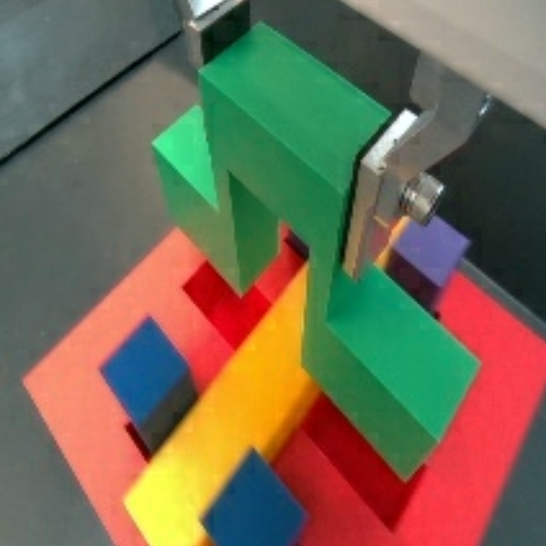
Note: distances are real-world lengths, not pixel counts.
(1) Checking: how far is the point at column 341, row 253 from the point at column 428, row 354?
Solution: approx. 1.9 inches
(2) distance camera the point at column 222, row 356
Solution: approx. 9.6 inches
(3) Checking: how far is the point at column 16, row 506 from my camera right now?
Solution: approx. 10.1 inches
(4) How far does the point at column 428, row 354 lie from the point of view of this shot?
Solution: approx. 6.1 inches
